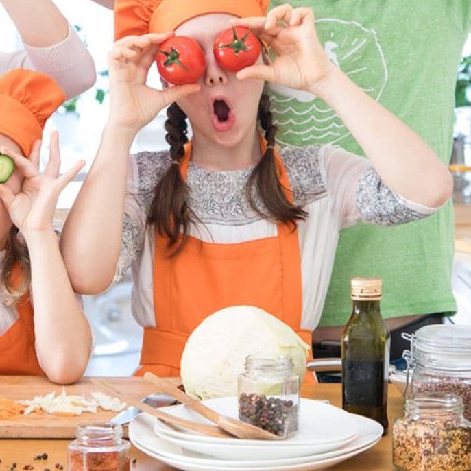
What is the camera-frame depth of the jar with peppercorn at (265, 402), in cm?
140.1
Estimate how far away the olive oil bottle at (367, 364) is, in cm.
152.3
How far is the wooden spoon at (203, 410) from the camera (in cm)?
138.2
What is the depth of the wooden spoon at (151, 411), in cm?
139.6
